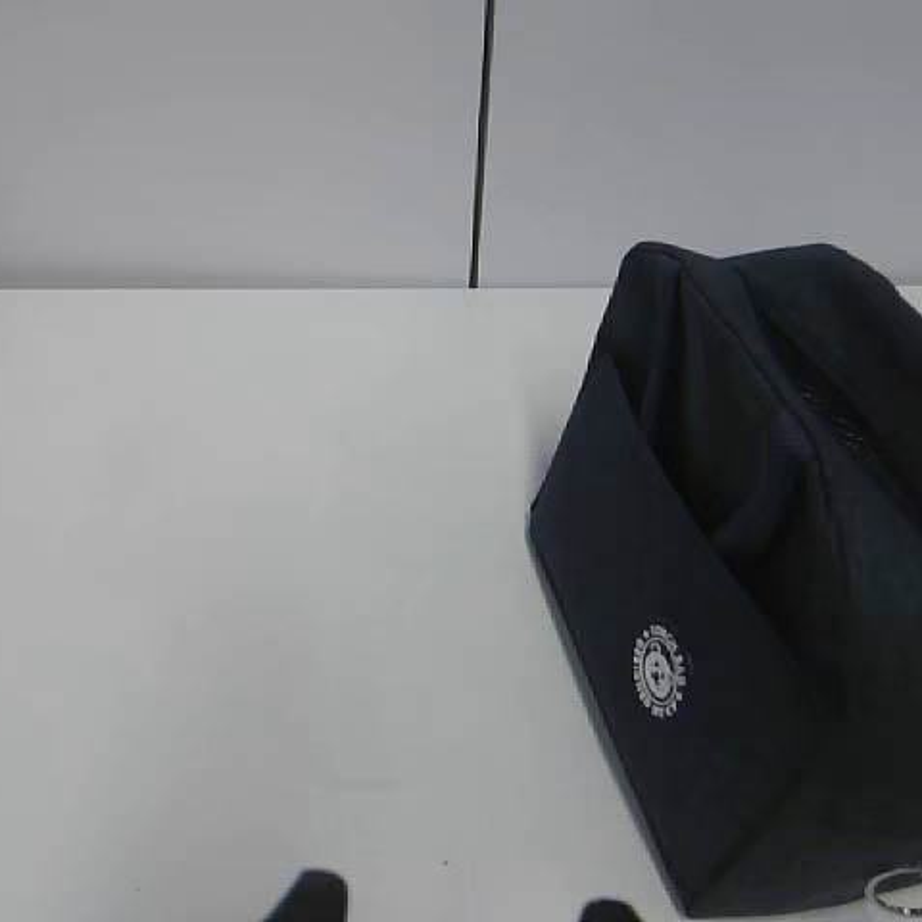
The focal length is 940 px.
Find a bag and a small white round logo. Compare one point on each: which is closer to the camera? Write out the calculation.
Bag: pixel (788, 513), depth ≈ 33.2 cm
Small white round logo: pixel (659, 680), depth ≈ 40.5 cm
Comparison: 33.2 < 40.5
Closer: bag
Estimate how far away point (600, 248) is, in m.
0.761
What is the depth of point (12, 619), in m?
0.494
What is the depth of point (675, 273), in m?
0.407
